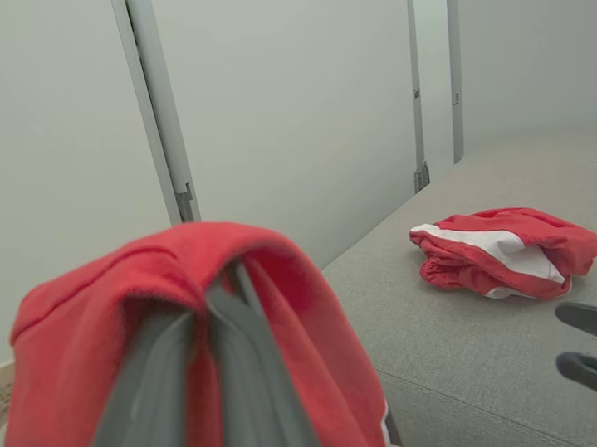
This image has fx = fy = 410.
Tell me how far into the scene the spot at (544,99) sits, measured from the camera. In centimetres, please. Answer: It's about 135.3 centimetres away.
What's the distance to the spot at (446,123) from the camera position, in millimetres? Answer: The depth is 1591 millimetres.
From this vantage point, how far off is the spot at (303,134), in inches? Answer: Roughly 41.1 inches from the viewpoint.
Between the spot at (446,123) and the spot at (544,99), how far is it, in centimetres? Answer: I get 31.0 centimetres.
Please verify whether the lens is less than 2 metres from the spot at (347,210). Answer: Yes
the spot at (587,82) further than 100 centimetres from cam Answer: Yes
